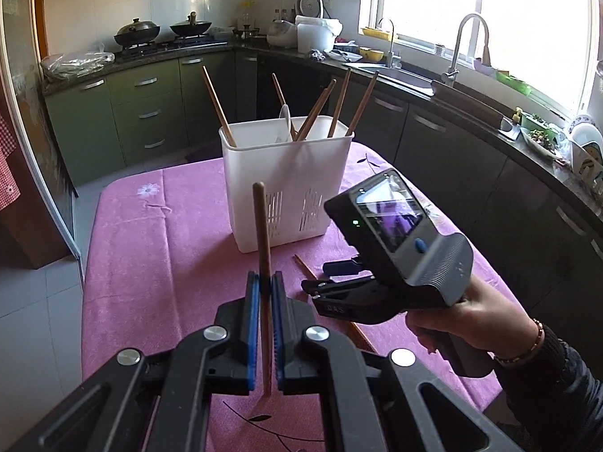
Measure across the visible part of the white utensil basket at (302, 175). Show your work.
Actual span ≈ 16.1 cm
Edge pixels: (284, 119), (298, 240)
Span in pixels = √((298 − 284)² + (240 − 119)²) = 122 px
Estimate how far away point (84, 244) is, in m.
1.292
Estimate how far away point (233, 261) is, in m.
0.353
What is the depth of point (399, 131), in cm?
92.0
